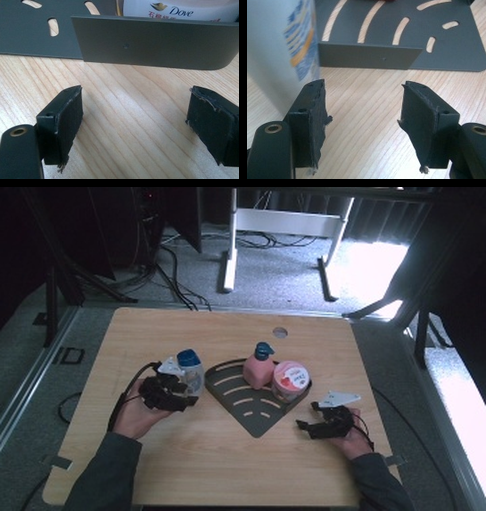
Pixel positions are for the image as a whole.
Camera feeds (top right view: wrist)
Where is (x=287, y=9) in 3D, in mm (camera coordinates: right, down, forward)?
(-29, -29, 68)

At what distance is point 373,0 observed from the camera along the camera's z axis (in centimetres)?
25.3

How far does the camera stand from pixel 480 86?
23.0 cm

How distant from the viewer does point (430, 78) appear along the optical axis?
0.222 metres

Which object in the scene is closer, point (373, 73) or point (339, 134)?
point (339, 134)

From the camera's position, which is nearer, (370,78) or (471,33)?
(370,78)

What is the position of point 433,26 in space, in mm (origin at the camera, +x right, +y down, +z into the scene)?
(82, -80, 252)

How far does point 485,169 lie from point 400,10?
0.234 metres

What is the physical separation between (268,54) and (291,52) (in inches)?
0.42

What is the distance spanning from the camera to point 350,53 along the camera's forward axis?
0.602 ft

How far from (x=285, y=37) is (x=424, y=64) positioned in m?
0.180

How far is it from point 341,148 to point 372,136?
0.103 ft

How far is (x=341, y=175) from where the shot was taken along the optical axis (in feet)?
0.544

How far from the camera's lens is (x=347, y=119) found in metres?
0.186

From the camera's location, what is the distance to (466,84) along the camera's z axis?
22.7 cm

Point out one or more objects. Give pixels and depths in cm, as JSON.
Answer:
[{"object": "white bottle", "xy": [265, 32], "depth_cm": 6.6}]

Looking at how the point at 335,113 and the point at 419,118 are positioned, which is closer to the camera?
the point at 419,118

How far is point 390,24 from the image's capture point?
0.794ft
